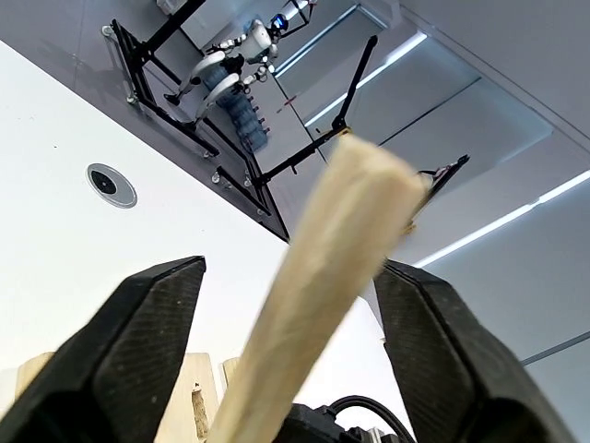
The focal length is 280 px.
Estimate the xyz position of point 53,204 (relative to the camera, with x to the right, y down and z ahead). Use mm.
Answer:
(-211, -33, 244)

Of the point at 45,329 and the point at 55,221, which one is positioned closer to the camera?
the point at 45,329

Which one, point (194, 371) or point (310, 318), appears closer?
point (310, 318)

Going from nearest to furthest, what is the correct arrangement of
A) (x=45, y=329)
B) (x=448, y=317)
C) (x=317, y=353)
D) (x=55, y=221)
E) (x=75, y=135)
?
(x=448, y=317), (x=317, y=353), (x=45, y=329), (x=55, y=221), (x=75, y=135)

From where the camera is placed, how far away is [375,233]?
0.234 feet

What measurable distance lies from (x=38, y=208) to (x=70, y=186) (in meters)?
0.046

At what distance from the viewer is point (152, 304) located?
2.56 inches

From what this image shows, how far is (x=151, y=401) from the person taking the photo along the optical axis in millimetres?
64

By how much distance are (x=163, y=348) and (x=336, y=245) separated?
50 millimetres

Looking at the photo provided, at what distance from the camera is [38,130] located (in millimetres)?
271

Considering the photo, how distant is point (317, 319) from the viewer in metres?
0.080

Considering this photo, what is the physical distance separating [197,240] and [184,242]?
0.030 meters

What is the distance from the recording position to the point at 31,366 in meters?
0.159

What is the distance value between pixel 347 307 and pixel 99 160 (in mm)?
359

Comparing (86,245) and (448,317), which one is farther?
(86,245)

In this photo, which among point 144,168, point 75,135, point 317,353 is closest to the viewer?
point 317,353

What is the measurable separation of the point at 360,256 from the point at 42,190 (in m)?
0.295

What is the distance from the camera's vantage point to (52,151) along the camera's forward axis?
0.896 ft

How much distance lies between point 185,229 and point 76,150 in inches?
5.81

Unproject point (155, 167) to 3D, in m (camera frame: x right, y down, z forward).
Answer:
(-0.207, -0.110, 0.416)

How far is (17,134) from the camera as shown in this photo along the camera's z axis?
0.248 meters

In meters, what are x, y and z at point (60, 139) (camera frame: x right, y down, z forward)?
(-0.243, -0.106, 0.290)

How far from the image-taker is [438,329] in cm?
6.5
